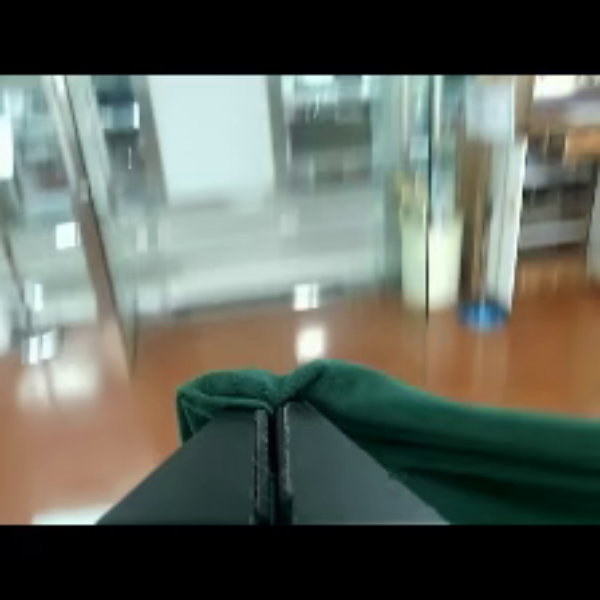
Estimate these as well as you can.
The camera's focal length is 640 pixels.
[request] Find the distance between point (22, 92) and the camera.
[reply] The camera sees point (22, 92) at a depth of 1.36 meters.
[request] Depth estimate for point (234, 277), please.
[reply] Point (234, 277) sits 1.63 meters from the camera.
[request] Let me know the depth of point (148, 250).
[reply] The camera sees point (148, 250) at a depth of 1.57 meters.
